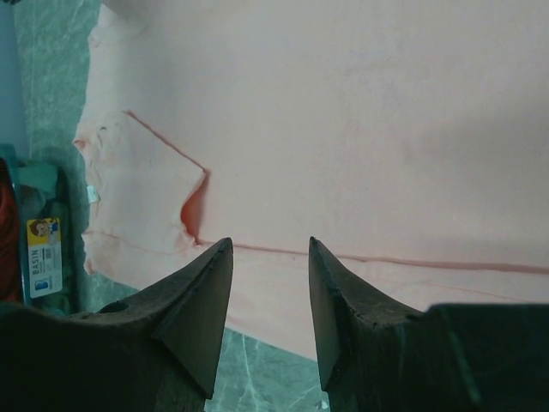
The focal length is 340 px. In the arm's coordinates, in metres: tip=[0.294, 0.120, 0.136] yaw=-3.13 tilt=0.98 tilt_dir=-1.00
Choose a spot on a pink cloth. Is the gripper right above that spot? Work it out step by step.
Pink cloth: pixel (380, 129)
Going straight down, the gripper lands at: (381, 217)
Gap right in the image ≈ -0.002 m
Gap up in the image ≈ 0.063 m
Image right, in the arm's axes = (cos(yaw), sin(yaw)) = (cos(-3.13), sin(-3.13)) = (-1.000, -0.012)
Image up, in the arm's axes = (-sin(yaw), cos(yaw)) = (0.012, -1.000)
Move = gap right × image right + gap up × image up = -0.002 × (-1.000, -0.012) + 0.063 × (0.012, -1.000) = (0.003, -0.063) m
Goal = tip + move = (0.294, 0.120) + (0.003, -0.063) = (0.297, 0.057) m
Length of the move = √(0.003² + (-0.063)²) = 0.063 m
Lined up (within 0.02 m)? 0.063 ≥ 0.02, so no
